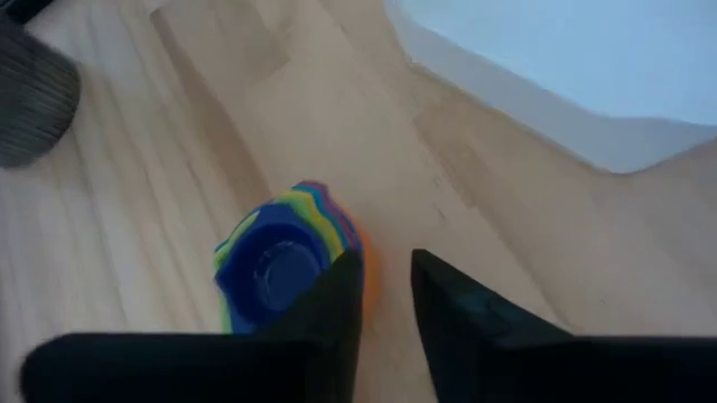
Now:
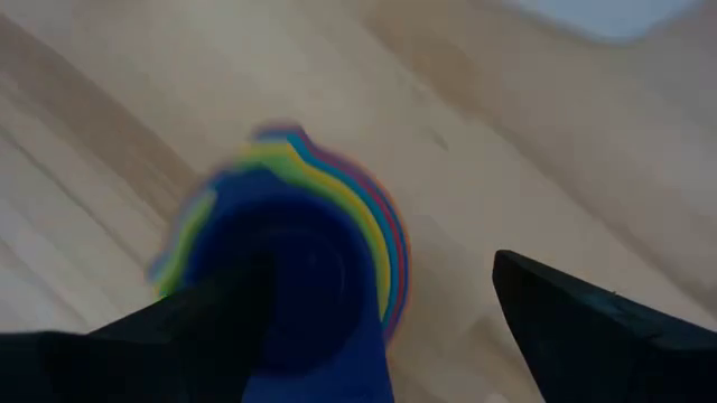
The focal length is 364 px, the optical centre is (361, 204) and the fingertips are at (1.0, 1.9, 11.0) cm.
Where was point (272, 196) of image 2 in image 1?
[288, 224]
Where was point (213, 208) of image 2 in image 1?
[253, 222]
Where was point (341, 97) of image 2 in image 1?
[380, 170]
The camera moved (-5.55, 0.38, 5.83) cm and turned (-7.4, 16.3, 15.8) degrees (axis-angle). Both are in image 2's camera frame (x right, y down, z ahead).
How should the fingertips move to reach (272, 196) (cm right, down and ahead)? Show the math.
In image 1: (288, 224)
Lens distortion: small
With the camera's turn undone = (288, 224) rotated by (7.4, -16.3, -15.8) degrees = (175, 213)
Disparity in x = 175 − 272 = -97 px
Pixels from centre = 175 − 361 = -186 px
Depth = (focal length × move right − pixels from centre × move ahead) / disparity = (364 × (-5.55) − (-186) × 5.83) / (-97) = (-2020.2 − (-1084.38)) / (-97) = -935.82 / (-97) = 9.6 cm
Right of the camera = (x − centre x) × depth / focal length = (272 − 361) × 9.6 / 364 = -2.3 cm
Down from the camera = (y − centre y) × depth / focal length = (196 − 204) × 9.6 / 364 = -0.2 cm
From the fingertips = (right, down, depth) − fingertips = (-2.3, -0.2, 9.6) − (1.0, 1.9, 11.0) = (-3.3, -2.1, -1.4) cm
Is that point where the fingertips would close? no
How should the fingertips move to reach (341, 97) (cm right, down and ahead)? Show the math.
In image 1: (380, 170)
Lens distortion: small
With the camera's turn undone = (380, 170) rotated by (7.4, -16.3, -15.8) degrees = (258, 131)
Disparity in x = 258 − 341 = -83 px
Pixels from centre = 258 − 361 = -103 px
Depth = (focal length × move right − pixels from centre × move ahead) / disparity = (364 × (-5.55) − (-103) × 5.83) / (-83) = (-2020.2 − (-600.49)) / (-83) = -1419.71 / (-83) = 17.1 cm
Right of the camera = (x − centre x) × depth / focal length = (341 − 361) × 17.1 / 364 = -0.9 cm
Down from the camera = (y − centre y) × depth / focal length = (97 − 204) × 17.1 / 364 = -5.0 cm
From the fingertips = (right, down, depth) − fingertips = (-0.9, -5.0, 17.1) − (1.0, 1.9, 11.0) = (-1.9, -6.9, 6.1) cm
Is that point where the fingertips would close? no
